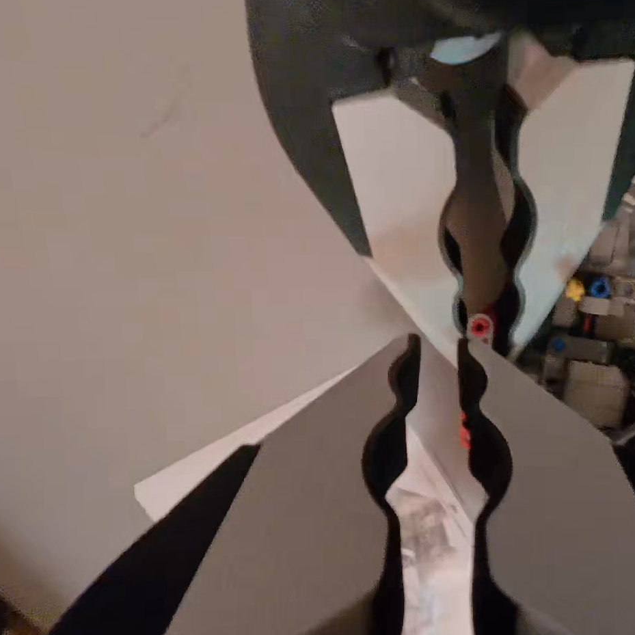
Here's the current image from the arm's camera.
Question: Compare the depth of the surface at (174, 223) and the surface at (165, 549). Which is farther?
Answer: the surface at (174, 223)

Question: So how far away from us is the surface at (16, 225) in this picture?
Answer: 25.5 centimetres

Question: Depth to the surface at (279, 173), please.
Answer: 22.4 centimetres

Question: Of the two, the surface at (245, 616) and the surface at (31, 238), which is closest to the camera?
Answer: the surface at (245, 616)

